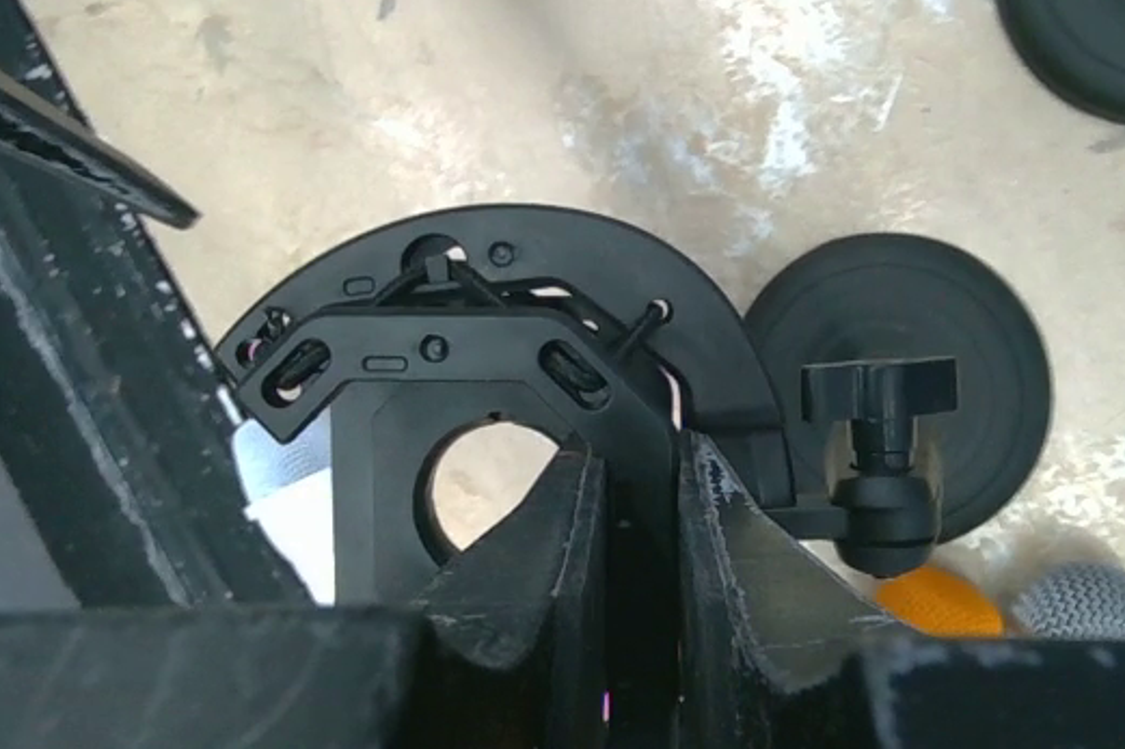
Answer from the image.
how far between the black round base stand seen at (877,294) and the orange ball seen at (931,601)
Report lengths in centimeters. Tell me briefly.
It comes to 10.1 cm.
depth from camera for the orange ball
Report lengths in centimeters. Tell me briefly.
Roughly 29.5 cm.
